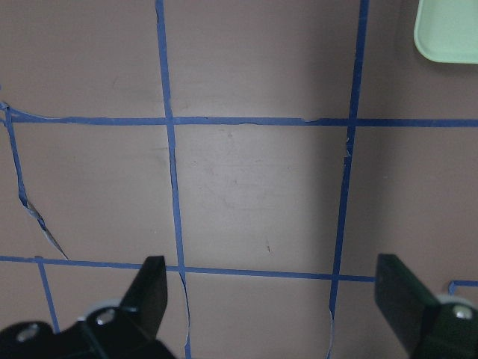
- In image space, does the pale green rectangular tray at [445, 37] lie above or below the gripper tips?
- above
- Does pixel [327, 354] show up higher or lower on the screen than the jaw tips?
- lower
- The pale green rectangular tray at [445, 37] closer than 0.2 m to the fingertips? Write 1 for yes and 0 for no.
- 0
